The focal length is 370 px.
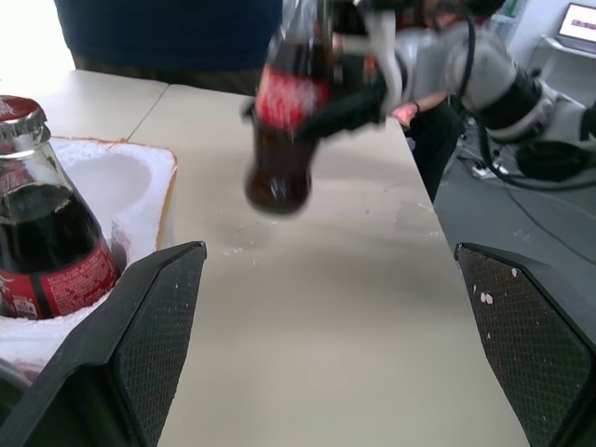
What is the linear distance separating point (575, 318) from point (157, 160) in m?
0.27

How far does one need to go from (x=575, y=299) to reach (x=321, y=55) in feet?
0.69

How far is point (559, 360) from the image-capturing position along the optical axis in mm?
64

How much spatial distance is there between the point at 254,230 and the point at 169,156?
126mm

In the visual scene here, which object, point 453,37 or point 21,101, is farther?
point 453,37

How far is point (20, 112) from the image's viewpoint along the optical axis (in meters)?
0.14

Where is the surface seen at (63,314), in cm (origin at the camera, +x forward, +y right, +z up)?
(18.4, -11.9, -4.5)

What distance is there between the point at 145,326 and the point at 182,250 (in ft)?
0.09

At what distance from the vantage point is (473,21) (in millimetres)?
305

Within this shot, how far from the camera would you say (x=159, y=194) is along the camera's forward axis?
245mm

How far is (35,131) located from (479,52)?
0.33 meters

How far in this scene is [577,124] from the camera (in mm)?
340

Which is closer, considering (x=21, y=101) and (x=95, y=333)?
(x=95, y=333)

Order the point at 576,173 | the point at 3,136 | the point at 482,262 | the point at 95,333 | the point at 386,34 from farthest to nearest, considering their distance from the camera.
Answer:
1. the point at 576,173
2. the point at 386,34
3. the point at 3,136
4. the point at 482,262
5. the point at 95,333

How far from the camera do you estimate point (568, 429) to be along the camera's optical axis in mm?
63

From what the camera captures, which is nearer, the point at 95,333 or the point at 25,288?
the point at 95,333

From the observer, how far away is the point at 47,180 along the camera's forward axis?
0.16 m

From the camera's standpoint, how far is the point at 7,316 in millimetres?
179

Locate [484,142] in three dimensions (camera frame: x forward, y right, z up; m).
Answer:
(0.393, 0.200, 0.089)

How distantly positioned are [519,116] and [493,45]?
0.07 metres

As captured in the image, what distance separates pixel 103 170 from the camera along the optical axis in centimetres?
26.6

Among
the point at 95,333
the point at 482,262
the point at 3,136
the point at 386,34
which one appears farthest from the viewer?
the point at 386,34

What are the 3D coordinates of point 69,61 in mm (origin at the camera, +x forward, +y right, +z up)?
(731, -461, 329)
